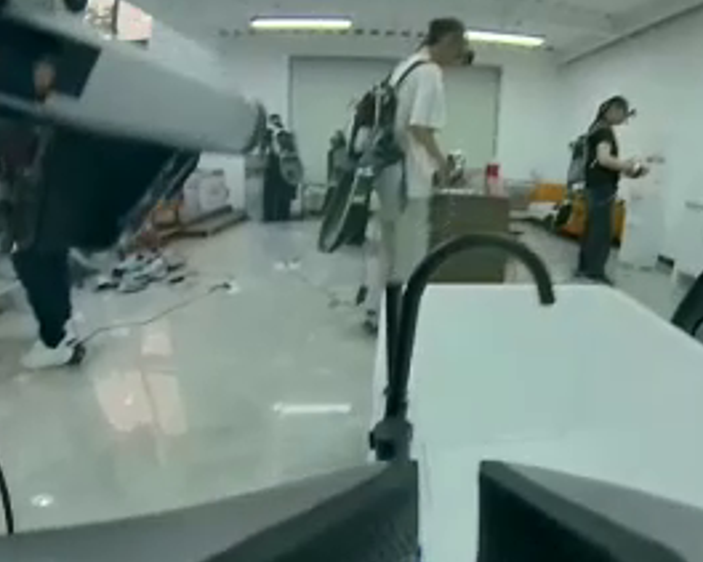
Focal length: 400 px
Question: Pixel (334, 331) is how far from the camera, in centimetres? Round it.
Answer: About 256 centimetres from the camera.

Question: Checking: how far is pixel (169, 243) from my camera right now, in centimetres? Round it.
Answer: Approximately 486 centimetres.

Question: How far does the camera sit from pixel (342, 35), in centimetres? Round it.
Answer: That's 533 centimetres.

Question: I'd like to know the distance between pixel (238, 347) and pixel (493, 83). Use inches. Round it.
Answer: Just about 199 inches.

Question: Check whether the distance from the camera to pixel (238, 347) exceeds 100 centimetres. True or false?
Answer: true

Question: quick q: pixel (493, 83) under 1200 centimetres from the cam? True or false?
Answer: true

